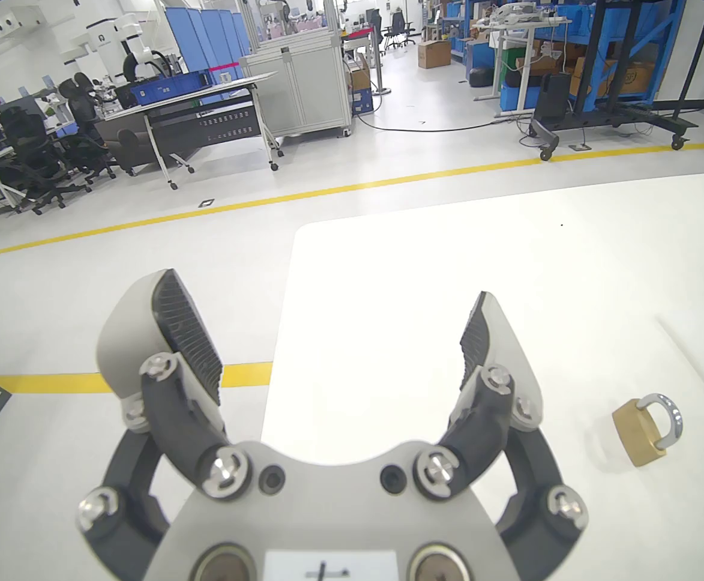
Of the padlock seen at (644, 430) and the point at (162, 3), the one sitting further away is the point at (162, 3).
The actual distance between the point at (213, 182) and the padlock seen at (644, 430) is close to three hundred eleven centimetres.
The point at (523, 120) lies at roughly two hundred fifty-four centimetres from the camera.
